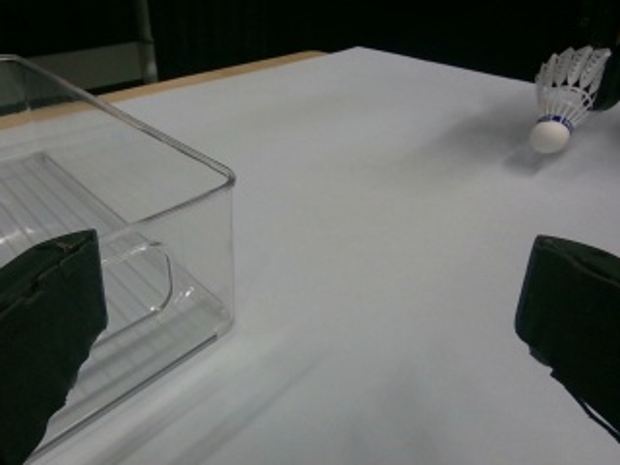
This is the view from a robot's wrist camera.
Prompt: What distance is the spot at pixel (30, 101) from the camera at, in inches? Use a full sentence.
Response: The estimated depth of the spot at pixel (30, 101) from the camera is 11.8 inches.

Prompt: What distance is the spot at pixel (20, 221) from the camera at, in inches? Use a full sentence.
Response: The estimated depth of the spot at pixel (20, 221) from the camera is 9.8 inches.

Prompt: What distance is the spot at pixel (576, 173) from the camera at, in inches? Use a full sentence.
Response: The estimated depth of the spot at pixel (576, 173) from the camera is 14.5 inches.

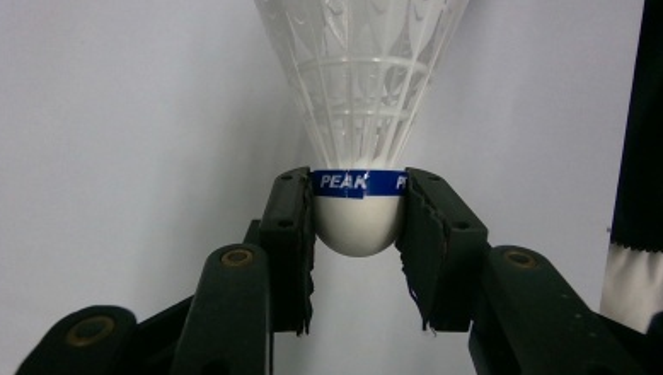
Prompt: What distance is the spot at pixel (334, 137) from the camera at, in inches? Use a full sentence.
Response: The estimated depth of the spot at pixel (334, 137) from the camera is 3.5 inches.

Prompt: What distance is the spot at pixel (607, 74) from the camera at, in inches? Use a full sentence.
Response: The estimated depth of the spot at pixel (607, 74) from the camera is 8.4 inches.

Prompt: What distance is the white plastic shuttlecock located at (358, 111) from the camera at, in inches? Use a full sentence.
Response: The estimated depth of the white plastic shuttlecock located at (358, 111) from the camera is 3.4 inches.

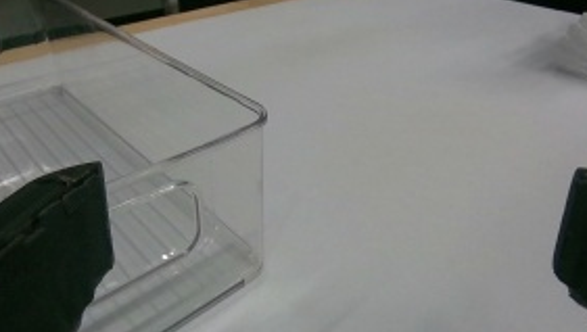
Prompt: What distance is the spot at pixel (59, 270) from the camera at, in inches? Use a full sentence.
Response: The estimated depth of the spot at pixel (59, 270) from the camera is 2.9 inches.

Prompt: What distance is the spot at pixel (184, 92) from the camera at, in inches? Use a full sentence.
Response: The estimated depth of the spot at pixel (184, 92) from the camera is 7.8 inches.

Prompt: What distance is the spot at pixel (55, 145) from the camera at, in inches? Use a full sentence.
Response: The estimated depth of the spot at pixel (55, 145) from the camera is 11.1 inches.

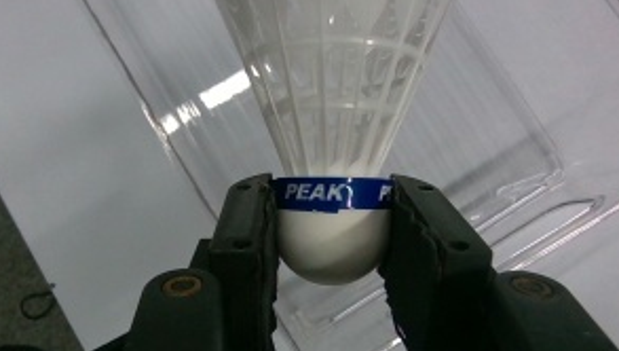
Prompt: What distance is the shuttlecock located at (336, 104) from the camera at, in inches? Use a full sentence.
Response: The estimated depth of the shuttlecock located at (336, 104) from the camera is 3.5 inches.

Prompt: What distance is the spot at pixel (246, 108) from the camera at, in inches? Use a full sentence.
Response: The estimated depth of the spot at pixel (246, 108) from the camera is 9.0 inches.

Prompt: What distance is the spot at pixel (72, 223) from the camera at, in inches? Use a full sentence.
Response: The estimated depth of the spot at pixel (72, 223) from the camera is 8.5 inches.

